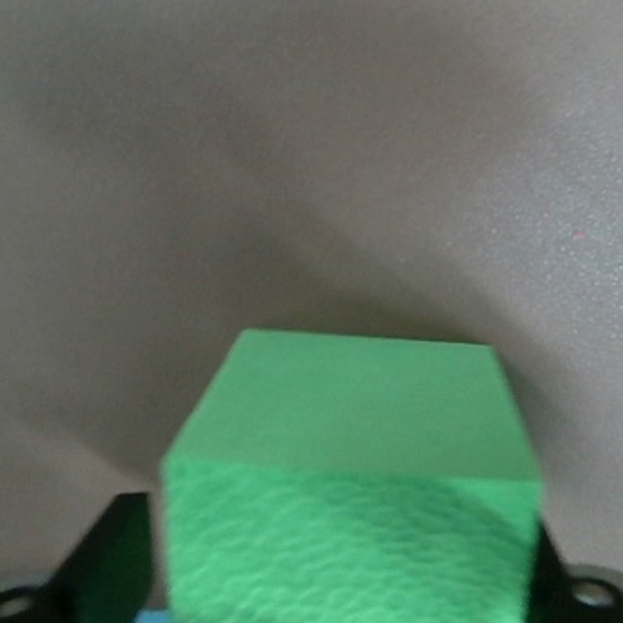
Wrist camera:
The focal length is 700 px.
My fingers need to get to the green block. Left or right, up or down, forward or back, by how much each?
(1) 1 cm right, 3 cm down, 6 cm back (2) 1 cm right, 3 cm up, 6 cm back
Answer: 2
